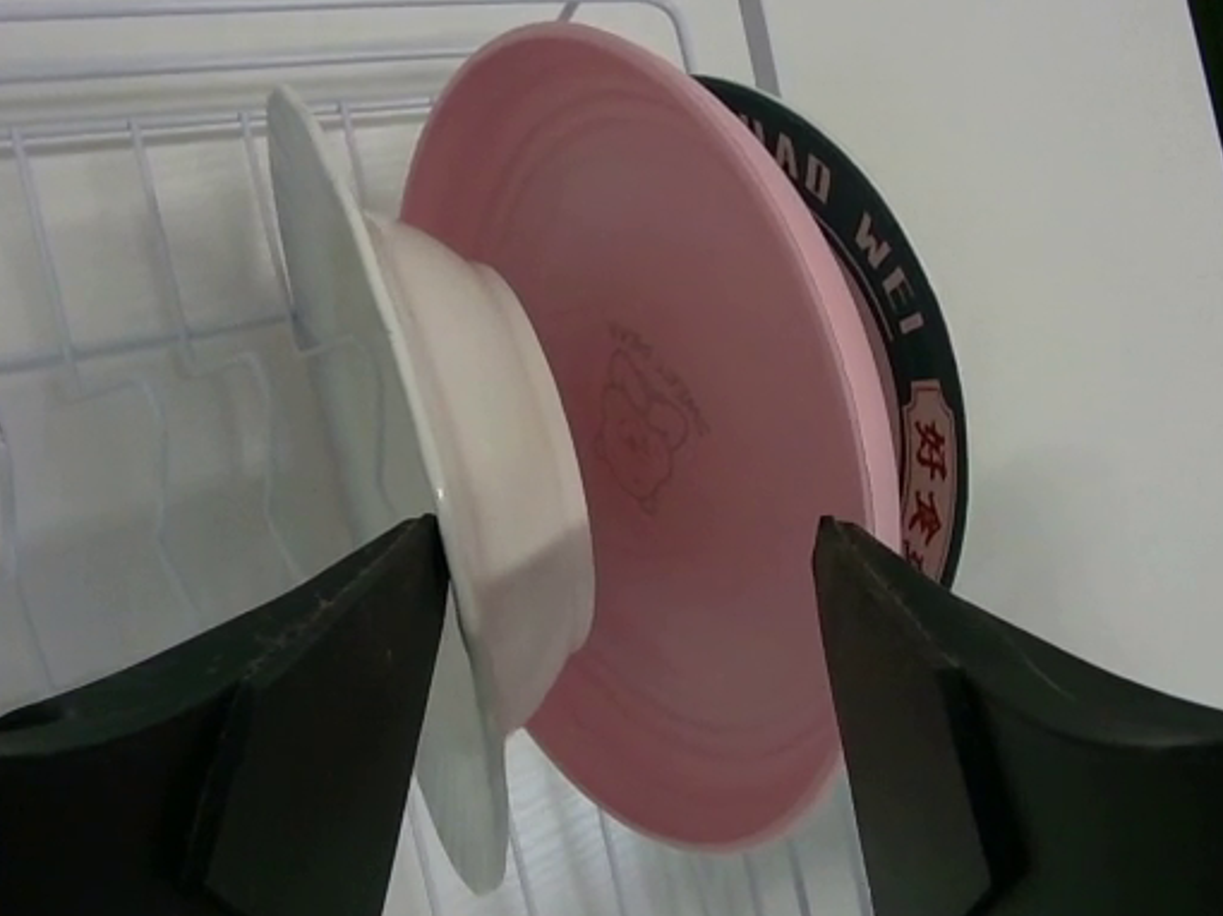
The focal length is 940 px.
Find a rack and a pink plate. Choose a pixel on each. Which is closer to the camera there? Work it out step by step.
Rack: at (101, 346), depth ≈ 27.6 cm
Pink plate: at (677, 281), depth ≈ 21.0 cm
Compare the depths: 21.0 < 27.6
Answer: pink plate
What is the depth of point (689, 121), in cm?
17.1
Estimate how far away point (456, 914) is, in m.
0.324
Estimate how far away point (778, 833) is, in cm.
19.2
